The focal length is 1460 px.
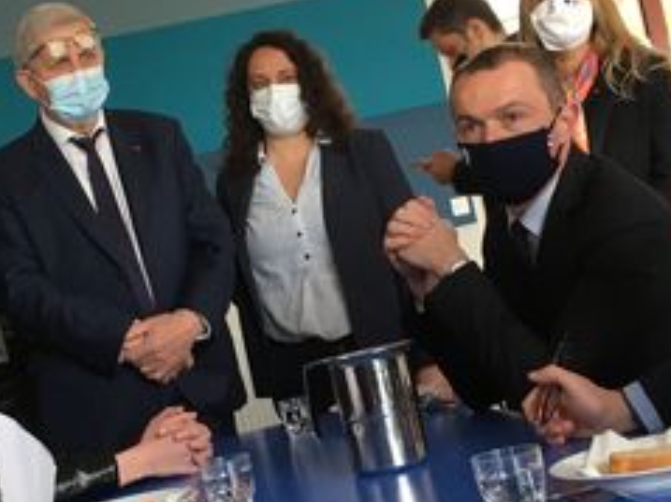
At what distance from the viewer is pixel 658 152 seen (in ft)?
12.4

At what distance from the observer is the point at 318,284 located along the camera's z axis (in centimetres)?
343

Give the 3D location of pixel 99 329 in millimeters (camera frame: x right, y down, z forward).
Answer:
(-506, 169, 3105)

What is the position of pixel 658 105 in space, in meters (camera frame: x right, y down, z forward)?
(0.83, -0.37, 3.79)

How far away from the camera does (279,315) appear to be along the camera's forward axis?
11.4 ft

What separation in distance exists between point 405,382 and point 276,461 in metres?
0.49

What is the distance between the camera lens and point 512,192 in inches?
93.2

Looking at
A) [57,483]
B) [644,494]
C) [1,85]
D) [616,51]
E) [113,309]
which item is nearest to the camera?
[644,494]

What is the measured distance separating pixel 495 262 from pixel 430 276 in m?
0.26

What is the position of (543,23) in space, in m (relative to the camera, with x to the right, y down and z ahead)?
(0.54, -0.59, 3.81)

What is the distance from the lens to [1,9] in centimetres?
648

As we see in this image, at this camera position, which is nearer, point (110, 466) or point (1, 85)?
point (110, 466)

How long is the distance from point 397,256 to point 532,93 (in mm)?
341

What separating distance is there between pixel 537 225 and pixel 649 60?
5.27 feet

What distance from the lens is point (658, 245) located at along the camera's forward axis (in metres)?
2.21

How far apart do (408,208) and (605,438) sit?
72 cm

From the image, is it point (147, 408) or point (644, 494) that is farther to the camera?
point (147, 408)

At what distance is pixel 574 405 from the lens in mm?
1894

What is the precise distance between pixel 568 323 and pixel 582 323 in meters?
0.03

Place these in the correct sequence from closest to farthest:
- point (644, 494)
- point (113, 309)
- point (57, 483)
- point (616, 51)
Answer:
point (644, 494) → point (57, 483) → point (113, 309) → point (616, 51)

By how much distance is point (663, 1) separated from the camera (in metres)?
7.19

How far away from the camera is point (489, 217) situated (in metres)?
2.70

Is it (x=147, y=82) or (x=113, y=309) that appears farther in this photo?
(x=147, y=82)
